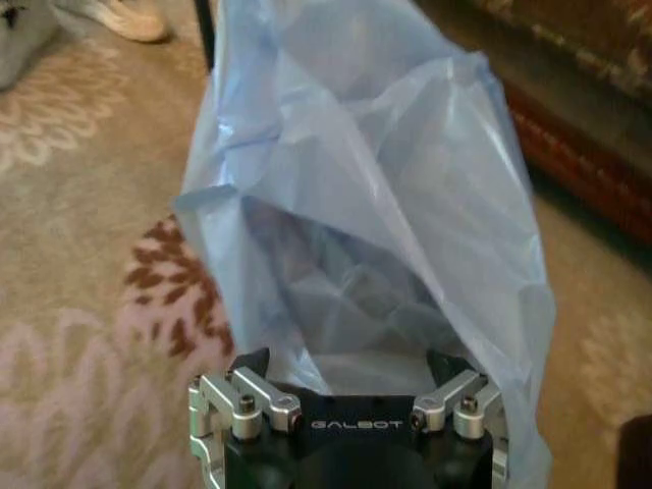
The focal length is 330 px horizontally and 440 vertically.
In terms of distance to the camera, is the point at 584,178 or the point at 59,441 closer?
the point at 59,441

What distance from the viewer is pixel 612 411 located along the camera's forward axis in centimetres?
51.8

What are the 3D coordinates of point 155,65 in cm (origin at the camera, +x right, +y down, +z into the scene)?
(-39.6, -31.4, 74.5)

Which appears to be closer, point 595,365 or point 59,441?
point 59,441

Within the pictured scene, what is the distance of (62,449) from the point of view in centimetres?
33.1

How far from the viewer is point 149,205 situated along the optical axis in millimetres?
525

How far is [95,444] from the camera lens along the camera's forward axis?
34.0 centimetres

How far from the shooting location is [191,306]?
0.450m

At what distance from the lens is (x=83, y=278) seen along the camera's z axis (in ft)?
1.415

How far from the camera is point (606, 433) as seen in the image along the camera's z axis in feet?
1.622

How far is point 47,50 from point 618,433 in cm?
115.2

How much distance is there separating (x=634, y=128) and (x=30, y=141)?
3.489ft

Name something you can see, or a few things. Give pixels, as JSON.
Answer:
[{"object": "bag", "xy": [377, 223]}]

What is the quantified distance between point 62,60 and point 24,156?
9.68 inches

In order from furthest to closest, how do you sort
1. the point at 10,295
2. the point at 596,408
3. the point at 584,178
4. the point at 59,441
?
1. the point at 584,178
2. the point at 596,408
3. the point at 10,295
4. the point at 59,441

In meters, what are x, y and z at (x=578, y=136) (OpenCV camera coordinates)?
(0.514, -0.178, 0.680)

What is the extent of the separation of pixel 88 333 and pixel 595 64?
829mm

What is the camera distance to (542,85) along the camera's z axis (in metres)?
0.681
